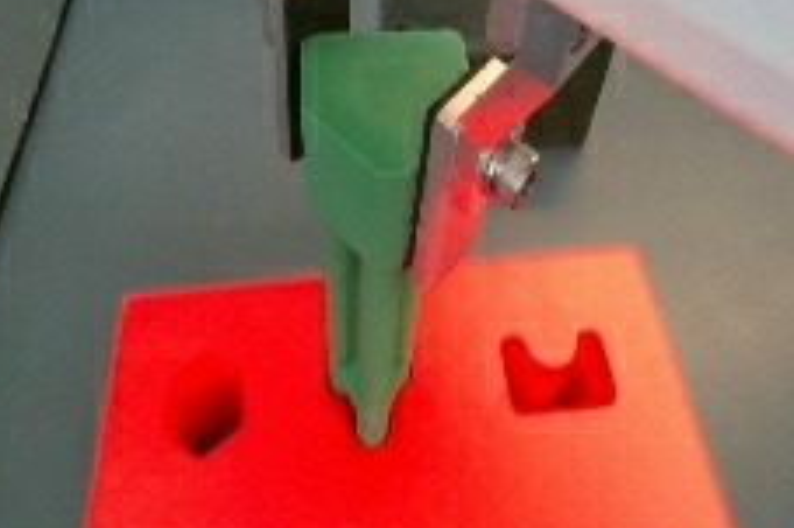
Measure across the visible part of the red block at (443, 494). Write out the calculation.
Real size ≈ 22.7 cm
Opposite edges: (96, 494), (718, 494)
Size in the image = 718 − 96 = 622 px
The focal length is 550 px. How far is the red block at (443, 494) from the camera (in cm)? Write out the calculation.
Distance = focal length × real size / size in the image = 550 × 22.7 / 622 = 20.1 cm
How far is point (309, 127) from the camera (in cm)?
13.0
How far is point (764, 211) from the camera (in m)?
0.303
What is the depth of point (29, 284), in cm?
32.1
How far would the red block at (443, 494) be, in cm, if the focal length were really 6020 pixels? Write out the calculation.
Distance = focal length × real size / size in the image = 6020 × 22.7 / 622 = 219.7 cm
